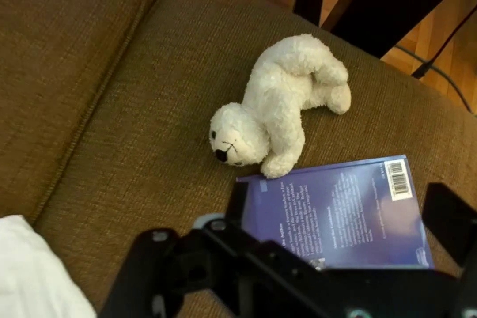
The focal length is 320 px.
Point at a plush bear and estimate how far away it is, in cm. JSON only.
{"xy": [274, 99], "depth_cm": 32.7}
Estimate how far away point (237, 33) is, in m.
0.42
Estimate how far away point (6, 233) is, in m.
0.30
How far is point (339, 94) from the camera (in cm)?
39.3
